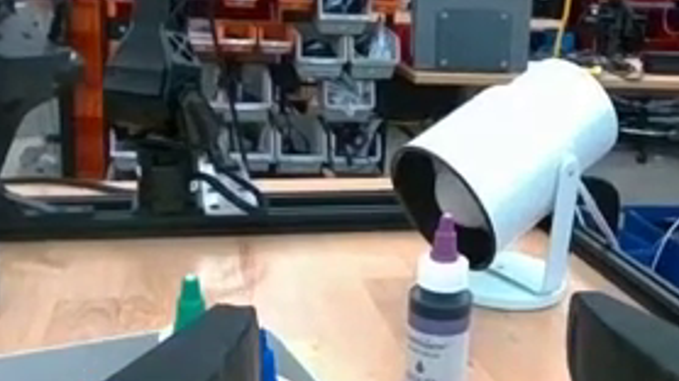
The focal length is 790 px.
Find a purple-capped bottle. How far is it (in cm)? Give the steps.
Pixel: (438, 296)
Opposite edges: (408, 319), (466, 323)
Span in the image = sqrt((466 - 408)^2 + (323 - 319)^2) = 58 px
Real span: about 3.2 cm
Distance from the camera = focal length * real span / span in the image = 790 * 3.2 / 58 = 43.6 cm
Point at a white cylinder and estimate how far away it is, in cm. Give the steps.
Pixel: (475, 172)
Opposite edges: (417, 225), (601, 88)
Span in the image = sqrt((601 - 417)^2 + (225 - 88)^2) = 229 px
Real span: about 17.6 cm
Distance from the camera = focal length * real span / span in the image = 790 * 17.6 / 229 = 60.7 cm
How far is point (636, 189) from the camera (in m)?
3.404
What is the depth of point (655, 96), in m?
2.468
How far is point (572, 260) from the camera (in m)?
0.695
